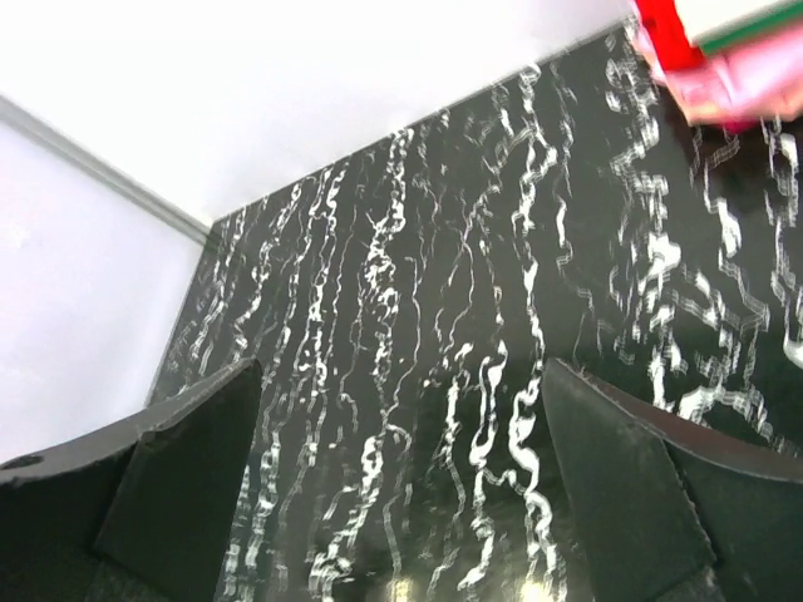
The gap from the gripper tips to the red fabric at x=675, y=55 is around 0.44 m.
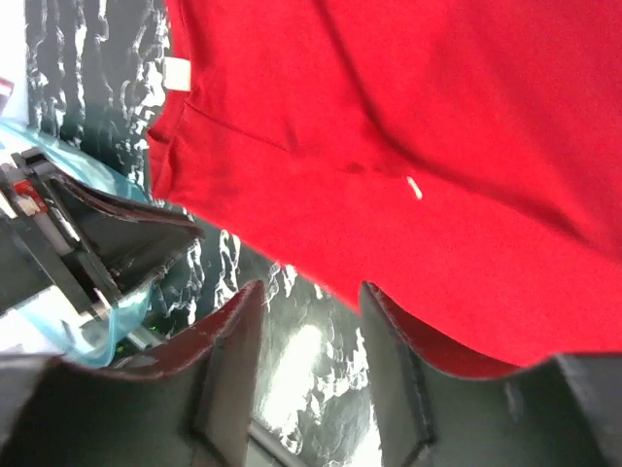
The gap from the gripper tips to the red fabric at x=321, y=102 is around 0.18 m.
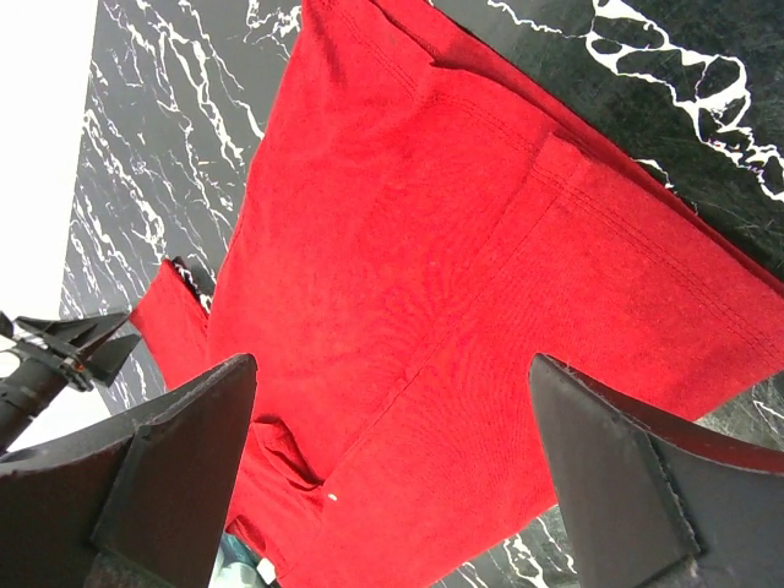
The gap from the gripper tips to the red cloth at x=431, y=235 is around 0.17 m.
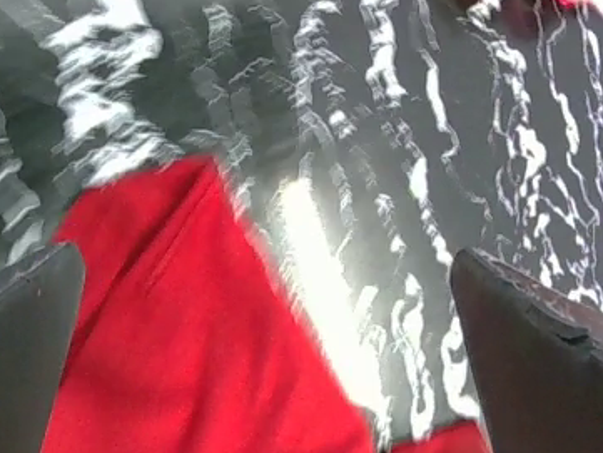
The gap from the gripper tips to the red cloth at x=207, y=448 is around 0.30 m.
